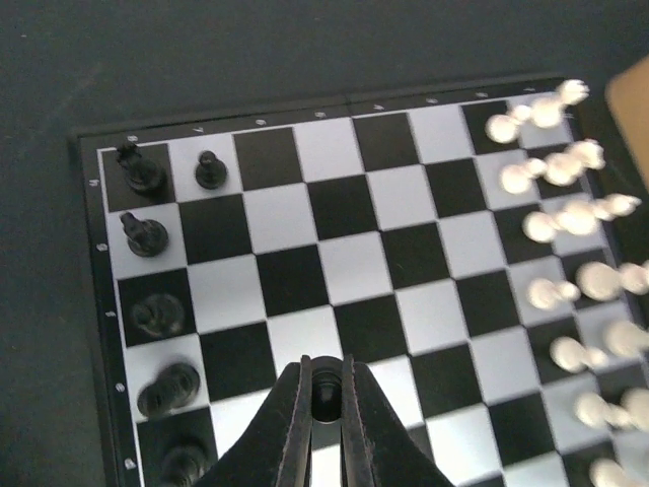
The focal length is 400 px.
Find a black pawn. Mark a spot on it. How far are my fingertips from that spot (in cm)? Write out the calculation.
Where the fingertips would meet: pixel (329, 383), depth ≈ 9.6 cm
Black pawn: pixel (210, 172), depth ≈ 18.3 cm
Ahead = object depth - fingertip depth = 18.3 - 9.6 = 8.7 cm
Right of the fingertips ≈ -5.4 cm
Down from the fingertips ≈ -6.7 cm
Distance = sqrt(ahead^2 + right^2 + down^2) = sqrt(8.7^2 + (-5.4)^2 + (-6.7)^2) = 12.2 cm
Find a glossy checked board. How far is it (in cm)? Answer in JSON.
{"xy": [359, 233], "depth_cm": 20.1}
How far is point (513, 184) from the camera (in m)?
0.215
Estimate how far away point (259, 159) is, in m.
0.201
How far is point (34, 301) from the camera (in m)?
0.188
